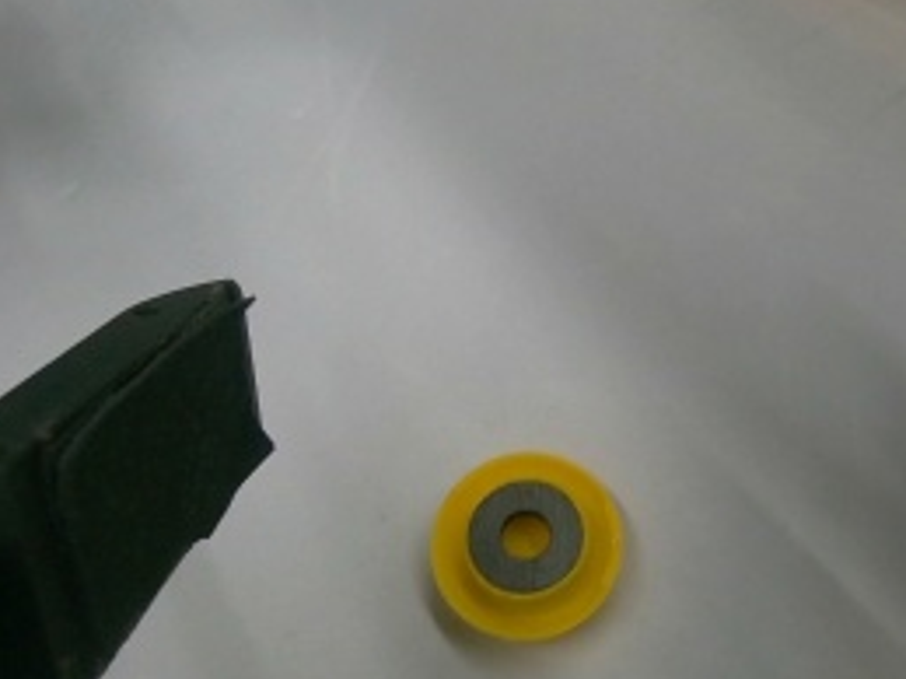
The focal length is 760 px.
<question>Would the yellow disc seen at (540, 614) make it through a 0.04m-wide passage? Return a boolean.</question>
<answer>true</answer>
